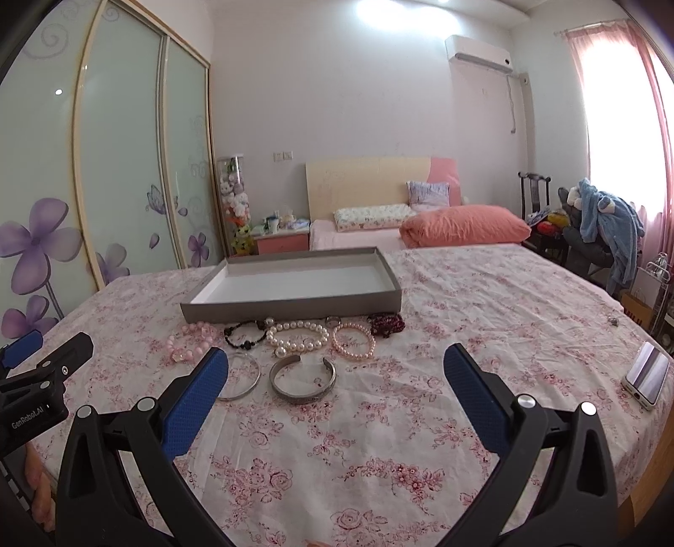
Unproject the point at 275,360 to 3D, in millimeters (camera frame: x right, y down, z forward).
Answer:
(-68, 98, 273)

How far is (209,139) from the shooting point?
198.7 centimetres

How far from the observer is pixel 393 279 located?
1.255ft

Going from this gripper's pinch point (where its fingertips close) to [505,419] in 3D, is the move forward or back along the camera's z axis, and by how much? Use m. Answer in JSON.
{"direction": "back", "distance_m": 0.075}

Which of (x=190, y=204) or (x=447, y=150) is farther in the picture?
(x=447, y=150)

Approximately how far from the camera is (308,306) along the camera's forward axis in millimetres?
339

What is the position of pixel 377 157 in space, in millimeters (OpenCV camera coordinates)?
(372, -1065, 2204)

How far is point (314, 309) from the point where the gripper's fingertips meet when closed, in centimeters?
21.5

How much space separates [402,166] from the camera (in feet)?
7.301

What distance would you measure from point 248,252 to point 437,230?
1.656 meters

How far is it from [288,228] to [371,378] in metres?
2.051

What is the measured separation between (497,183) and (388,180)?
52.92 inches

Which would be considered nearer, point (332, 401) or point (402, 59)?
point (332, 401)

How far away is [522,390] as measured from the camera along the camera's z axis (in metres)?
0.185

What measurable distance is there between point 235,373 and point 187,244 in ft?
5.771

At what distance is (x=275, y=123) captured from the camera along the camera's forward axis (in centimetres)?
206.5

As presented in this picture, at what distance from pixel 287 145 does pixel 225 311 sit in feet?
7.241

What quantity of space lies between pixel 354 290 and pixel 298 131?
2.180m

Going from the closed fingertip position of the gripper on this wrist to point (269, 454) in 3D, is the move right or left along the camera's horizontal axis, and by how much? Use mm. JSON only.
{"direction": "left", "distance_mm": 53}

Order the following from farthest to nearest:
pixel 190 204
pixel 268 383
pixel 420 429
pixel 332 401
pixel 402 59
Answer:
pixel 402 59 > pixel 190 204 > pixel 268 383 > pixel 332 401 > pixel 420 429

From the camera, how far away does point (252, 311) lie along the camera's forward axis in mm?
341

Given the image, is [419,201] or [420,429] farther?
[419,201]

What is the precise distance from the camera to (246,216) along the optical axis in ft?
7.229

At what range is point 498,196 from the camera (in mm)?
2438

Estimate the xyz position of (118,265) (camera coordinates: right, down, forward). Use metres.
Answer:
(-1.078, -0.038, 0.945)

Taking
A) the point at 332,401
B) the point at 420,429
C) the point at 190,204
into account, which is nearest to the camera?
the point at 420,429

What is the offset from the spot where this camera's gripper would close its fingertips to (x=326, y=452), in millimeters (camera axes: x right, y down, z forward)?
(-9, 101, 36)
